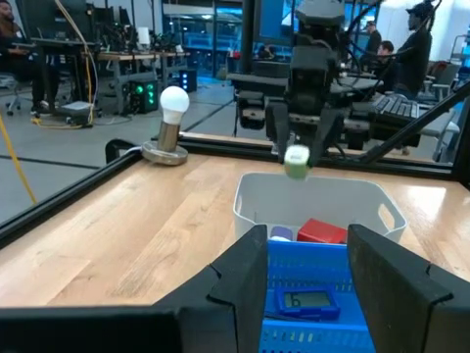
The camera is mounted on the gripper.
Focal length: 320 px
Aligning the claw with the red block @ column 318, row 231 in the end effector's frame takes 4.4 cm right and 15.0 cm down.
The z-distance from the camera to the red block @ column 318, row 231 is 41.5 cm.
